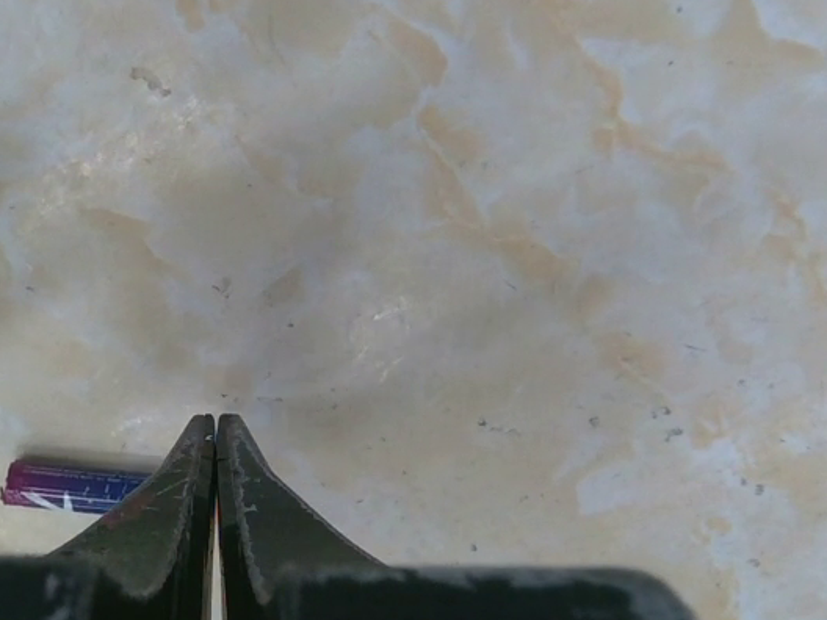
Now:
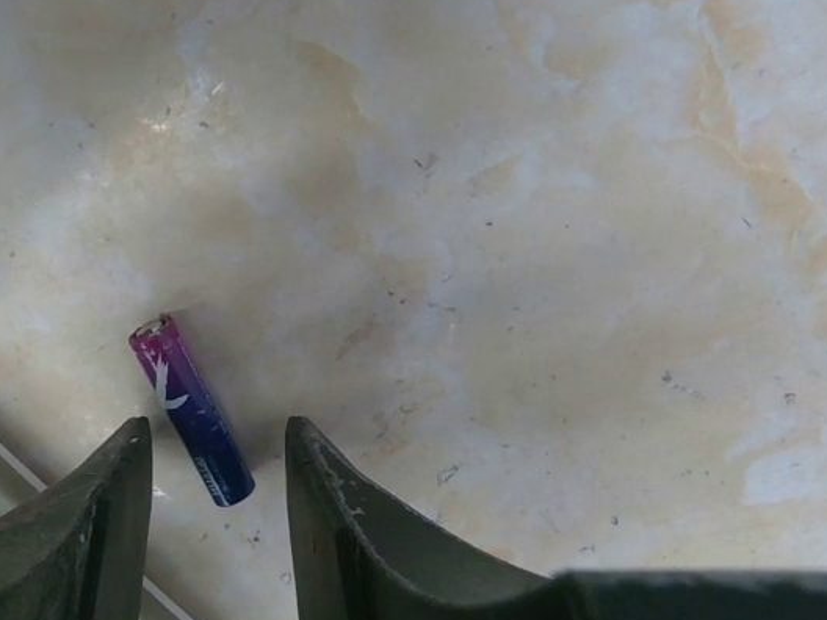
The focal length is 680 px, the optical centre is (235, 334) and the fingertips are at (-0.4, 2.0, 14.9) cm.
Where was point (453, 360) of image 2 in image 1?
[291, 441]
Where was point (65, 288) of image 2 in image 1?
out of view
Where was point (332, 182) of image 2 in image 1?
[150, 316]
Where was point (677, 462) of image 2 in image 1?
[513, 491]
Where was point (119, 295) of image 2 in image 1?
out of view
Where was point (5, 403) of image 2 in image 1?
out of view
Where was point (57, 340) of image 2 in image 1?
out of view
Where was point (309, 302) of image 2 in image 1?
[155, 413]
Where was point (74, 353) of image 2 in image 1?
out of view
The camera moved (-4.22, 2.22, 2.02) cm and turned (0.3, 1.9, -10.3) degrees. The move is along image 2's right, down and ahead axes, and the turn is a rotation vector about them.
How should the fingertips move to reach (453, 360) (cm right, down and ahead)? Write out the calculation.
In image 1: (291, 441)
Lens distortion: small
Without the rotation = (291, 441) rotated by (-0.3, -1.9, 10.3) degrees = (248, 451)
Shift in x = 248 - 453 = -205 px
Pixels from centre = 248 - 235 = 13 px
Depth = (focal length * move right - pixels from centre * move ahead) / shift = (680 * (-4.22) - 13 * 2.02) / (-205) = (-2869.6 - 26.26) / (-205) = -2895.86 / (-205) = 14.1 cm
Right of the camera = (x - centre x) * depth / focal length = (453 - 235) * 14.1 / 680 = 4.5 cm
Down from the camera = (y - centre y) * depth / focal length = (360 - 334) * 14.1 / 680 = 0.5 cm
Offset = (right, down, depth) - fingertips = (4.5, 0.5, 14.1) - (-0.4, 2.0, 14.9) = (4.9, -1.5, -0.8) cm
Is that point where the fingertips would close? maybe
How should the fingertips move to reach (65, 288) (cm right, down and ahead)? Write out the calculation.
In image 1: out of view, so can't triangulate
Depth by eye ~ 14.3 cm
Right of the camera = (x - centre x) * depth / focal length = (65 - 235) * 14.3 / 680 = -3.6 cm
Down from the camera = (y - centre y) * depth / focal length = (288 - 334) * 14.3 / 680 = -1.0 cm
Offset = (right, down, depth) - fingertips = (-3.6, -1.0, 14.3) - (-0.4, 2.0, 14.9) = (-3.2, -3.0, -0.6) cm
Is that point where the fingertips would close? no
